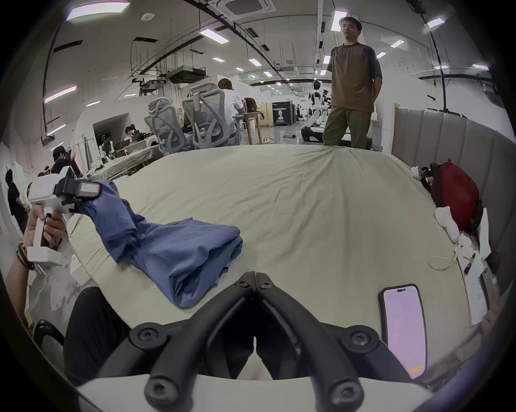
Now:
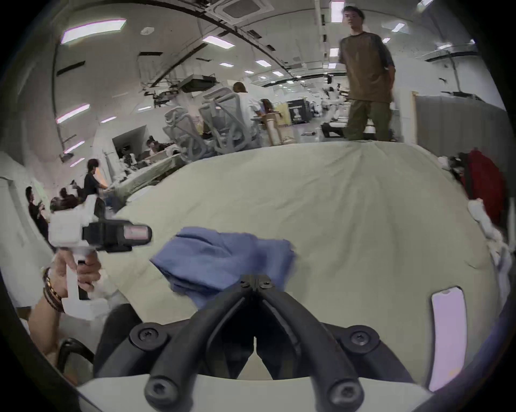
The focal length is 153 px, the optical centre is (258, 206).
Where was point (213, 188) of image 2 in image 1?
[185, 180]
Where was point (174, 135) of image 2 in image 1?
[154, 126]
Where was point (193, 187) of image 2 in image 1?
[167, 178]
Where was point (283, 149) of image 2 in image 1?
[261, 148]
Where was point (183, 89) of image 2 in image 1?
[171, 79]
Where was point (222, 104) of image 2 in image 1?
[205, 99]
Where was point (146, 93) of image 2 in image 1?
[134, 80]
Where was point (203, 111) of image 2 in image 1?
[186, 104]
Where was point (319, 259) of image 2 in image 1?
[275, 250]
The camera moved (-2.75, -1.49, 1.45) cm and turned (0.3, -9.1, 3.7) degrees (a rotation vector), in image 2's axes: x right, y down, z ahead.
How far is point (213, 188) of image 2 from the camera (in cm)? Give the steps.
Same point in image 1: (185, 180)
Lens distortion: too large to triangulate
Depth by eye ≈ 62.7 cm
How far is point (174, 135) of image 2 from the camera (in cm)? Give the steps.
Same point in image 1: (154, 126)
Lens distortion: too large to triangulate
Depth by eye ≈ 160.7 cm
